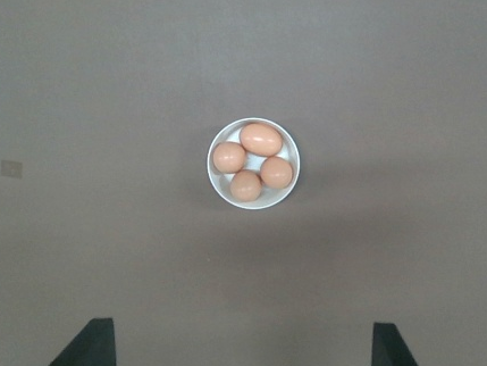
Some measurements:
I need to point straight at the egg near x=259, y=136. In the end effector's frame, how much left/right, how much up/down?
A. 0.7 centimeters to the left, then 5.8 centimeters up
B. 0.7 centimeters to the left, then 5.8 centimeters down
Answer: A
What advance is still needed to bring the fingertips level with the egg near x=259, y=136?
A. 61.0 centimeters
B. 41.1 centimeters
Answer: B
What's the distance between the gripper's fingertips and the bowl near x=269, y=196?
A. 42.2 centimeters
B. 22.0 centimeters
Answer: A
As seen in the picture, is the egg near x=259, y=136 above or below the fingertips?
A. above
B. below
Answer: A
